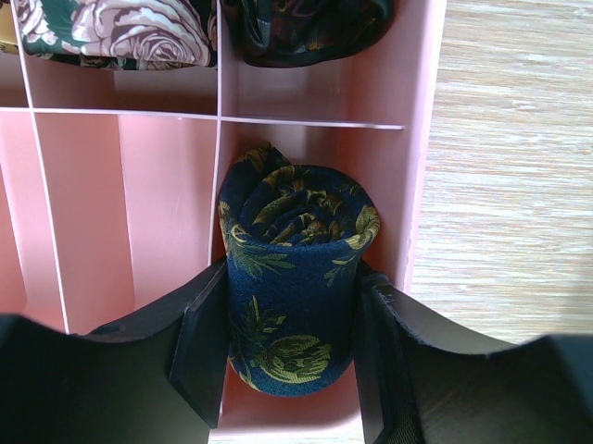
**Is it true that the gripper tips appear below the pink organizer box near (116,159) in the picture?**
Yes.

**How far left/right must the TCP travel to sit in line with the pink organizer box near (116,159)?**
Left: 8.6 centimeters.

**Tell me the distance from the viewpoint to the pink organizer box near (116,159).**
17.5 centimeters.

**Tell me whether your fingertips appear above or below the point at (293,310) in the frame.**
Above.

